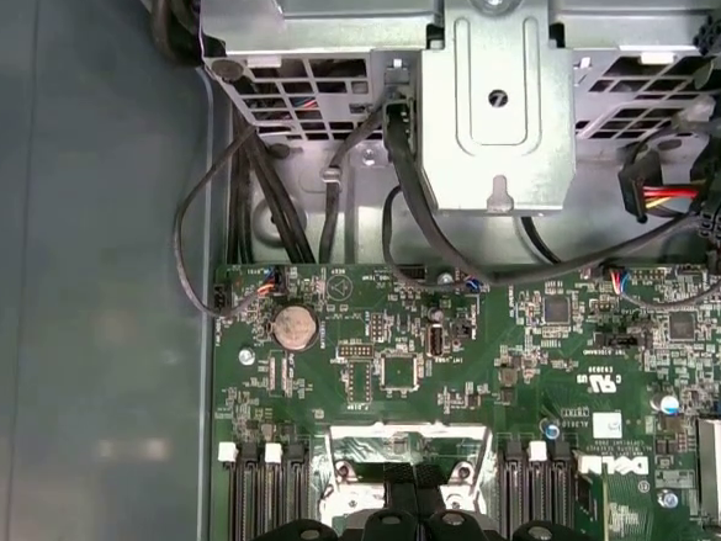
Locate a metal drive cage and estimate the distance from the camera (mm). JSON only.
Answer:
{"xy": [497, 95], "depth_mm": 155}

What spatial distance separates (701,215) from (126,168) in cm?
18.4

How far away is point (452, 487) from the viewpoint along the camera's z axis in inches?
8.44

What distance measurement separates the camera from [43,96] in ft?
0.409

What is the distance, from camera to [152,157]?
0.596ft

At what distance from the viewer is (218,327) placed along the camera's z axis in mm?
236

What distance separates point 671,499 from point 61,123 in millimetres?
277

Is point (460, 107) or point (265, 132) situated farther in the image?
point (265, 132)

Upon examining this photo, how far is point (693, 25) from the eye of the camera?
153 mm

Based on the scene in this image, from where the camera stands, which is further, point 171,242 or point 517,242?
point 517,242

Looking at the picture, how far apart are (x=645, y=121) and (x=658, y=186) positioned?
4.3cm

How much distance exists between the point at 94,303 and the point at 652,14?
197mm

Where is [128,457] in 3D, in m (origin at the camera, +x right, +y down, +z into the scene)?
(-0.078, 0.063, 0.164)

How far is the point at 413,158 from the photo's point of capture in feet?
0.544

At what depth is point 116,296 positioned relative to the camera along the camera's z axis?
0.158m

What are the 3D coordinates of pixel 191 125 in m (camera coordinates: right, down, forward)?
(-0.074, -0.064, 0.216)

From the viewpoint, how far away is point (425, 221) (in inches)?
6.47

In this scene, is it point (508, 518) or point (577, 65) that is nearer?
point (577, 65)
